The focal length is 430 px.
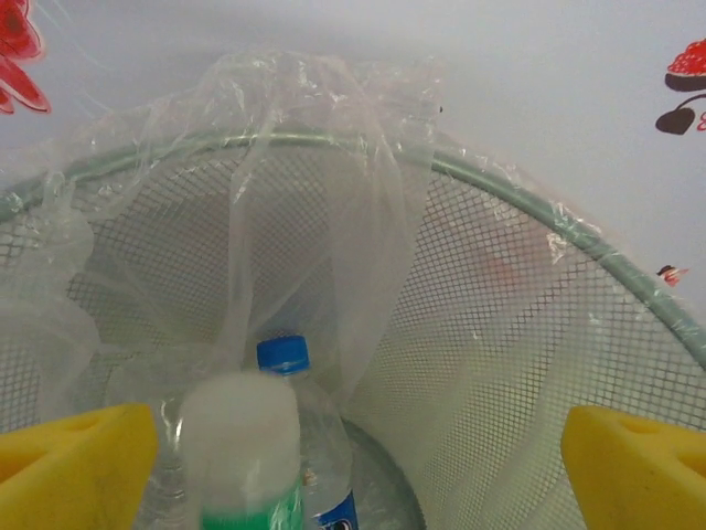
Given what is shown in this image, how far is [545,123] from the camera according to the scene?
28.8cm

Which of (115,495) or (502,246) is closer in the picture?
(115,495)

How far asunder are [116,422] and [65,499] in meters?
0.02

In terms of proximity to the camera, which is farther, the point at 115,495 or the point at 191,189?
the point at 191,189

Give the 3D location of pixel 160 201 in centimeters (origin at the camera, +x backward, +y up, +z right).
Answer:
(-14.7, 2.1, -6.6)

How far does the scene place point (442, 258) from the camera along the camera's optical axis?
0.653ft

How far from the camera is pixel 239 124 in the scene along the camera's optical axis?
0.15m

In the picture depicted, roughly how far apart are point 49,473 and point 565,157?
33.4 centimetres

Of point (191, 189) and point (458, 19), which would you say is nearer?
point (191, 189)

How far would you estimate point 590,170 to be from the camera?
0.32 meters

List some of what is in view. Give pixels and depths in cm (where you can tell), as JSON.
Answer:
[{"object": "blurred white-capped bottle", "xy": [241, 436]}, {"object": "blue-capped bottle", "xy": [285, 356], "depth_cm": 25.2}]

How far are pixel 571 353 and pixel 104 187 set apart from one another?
179 millimetres

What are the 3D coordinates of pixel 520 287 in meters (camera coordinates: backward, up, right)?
(-0.179, -0.010, 0.069)

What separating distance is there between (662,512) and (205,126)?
0.491 feet

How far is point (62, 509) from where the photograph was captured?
0.07 metres

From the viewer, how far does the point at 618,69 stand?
0.844ft

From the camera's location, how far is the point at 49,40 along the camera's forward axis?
24.7 centimetres

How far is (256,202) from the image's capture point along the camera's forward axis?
0.17 m
